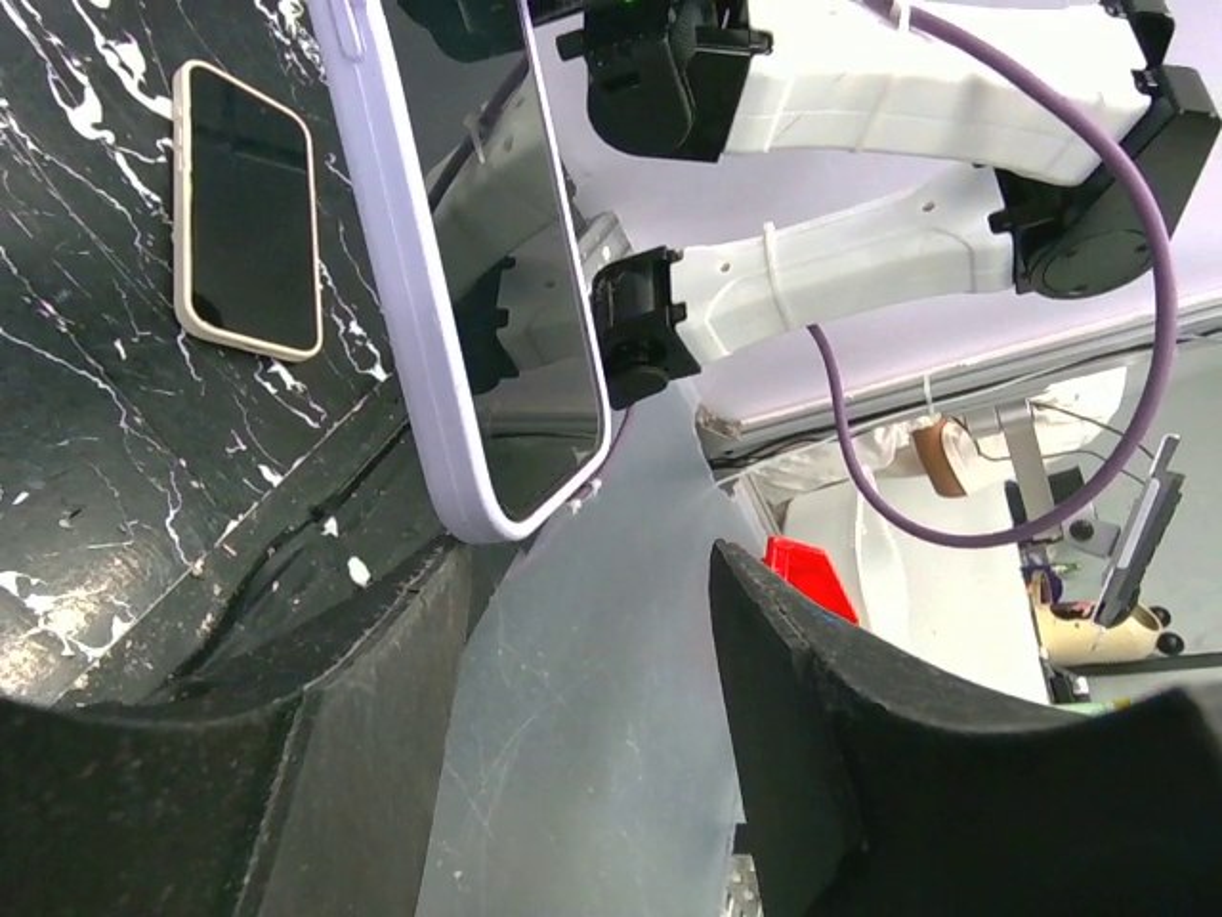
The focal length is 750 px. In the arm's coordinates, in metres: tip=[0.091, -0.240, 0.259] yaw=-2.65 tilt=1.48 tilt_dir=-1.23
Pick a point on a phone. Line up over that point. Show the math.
Phone: at (249, 295)
Where the gripper would land: (20, 698)
Gap right in the image: about 0.025 m
Gap up in the image: about 0.200 m
Image right, in the arm's axes = (cos(yaw), sin(yaw)) = (cos(-2.65), sin(-2.65)) = (-0.882, -0.472)
Image up, in the arm's axes = (-sin(yaw), cos(yaw)) = (0.472, -0.882)
Move = gap right * image right + gap up * image up = 0.025 * (-0.882, -0.472) + 0.200 * (0.472, -0.882) = (0.072, -0.188) m
New position = tip + move = (0.091, -0.240) + (0.072, -0.188) = (0.163, -0.428) m
Distance to move = sqrt(0.072^2 + (-0.188)^2) = 0.201 m
Lined up before moving (within 0.02 m)? 0.201 >= 0.02, so no
